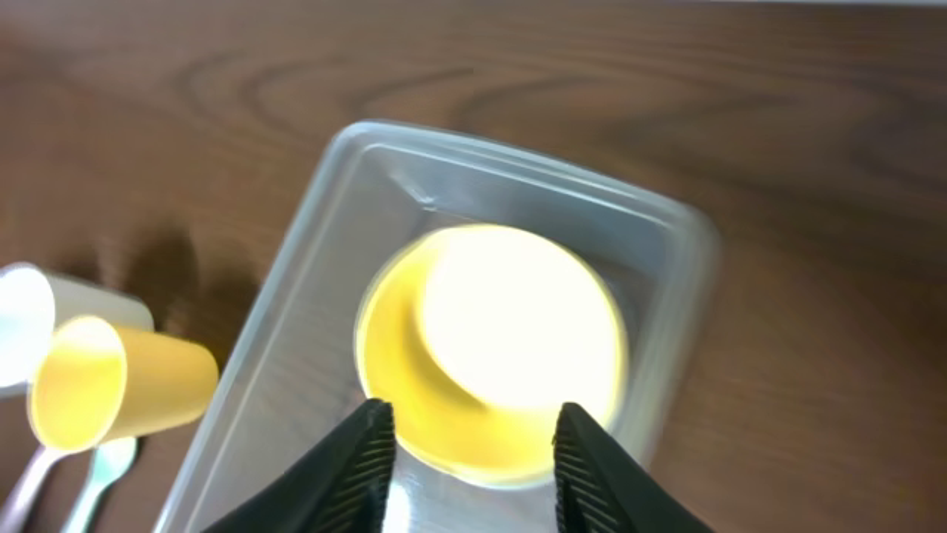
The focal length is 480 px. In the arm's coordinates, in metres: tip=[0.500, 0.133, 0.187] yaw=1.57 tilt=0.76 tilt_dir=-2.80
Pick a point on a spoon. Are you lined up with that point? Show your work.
Spoon: at (113, 458)
Spot straight below the gripper: (570, 415)
Offset right in the picture ~ -0.333 m
Offset up in the picture ~ -0.037 m
Picture right, in the arm's axes = (cos(yaw), sin(yaw)) = (cos(1.57), sin(1.57)) = (0.001, 1.000)
Picture up, in the arm's axes = (-sin(yaw), cos(yaw)) = (-1.000, 0.001)
Move = offset right * picture right + offset up * picture up = -0.333 * (0.001, 1.000) + (-0.037) * (-1.000, 0.001) = (0.037, -0.333) m
New position = tip + move = (0.500, 0.133) + (0.037, -0.333) = (0.537, -0.200) m
Length of the move = sqrt(0.037**2 + (-0.333)**2) = 0.335 m
Lined up (within 0.02 m)? 0.335 >= 0.02, so no
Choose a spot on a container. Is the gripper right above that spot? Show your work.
Container: at (409, 179)
Spot straight below the gripper: (570, 415)
Offset right in the picture ~ -0.087 m
Offset up in the picture ~ 0.137 m
Picture right, in the arm's axes = (cos(yaw), sin(yaw)) = (cos(1.57), sin(1.57)) = (0.001, 1.000)
Picture up, in the arm's axes = (-sin(yaw), cos(yaw)) = (-1.000, 0.001)
Move = offset right * picture right + offset up * picture up = -0.087 * (0.001, 1.000) + 0.137 * (-1.000, 0.001) = (-0.137, -0.087) m
New position = tip + move = (0.500, 0.133) + (-0.137, -0.087) = (0.363, 0.046) m
Length of the move = sqrt((-0.137)**2 + (-0.087)**2) = 0.162 m
Lined up (within 0.02 m)? 0.162 >= 0.02, so no
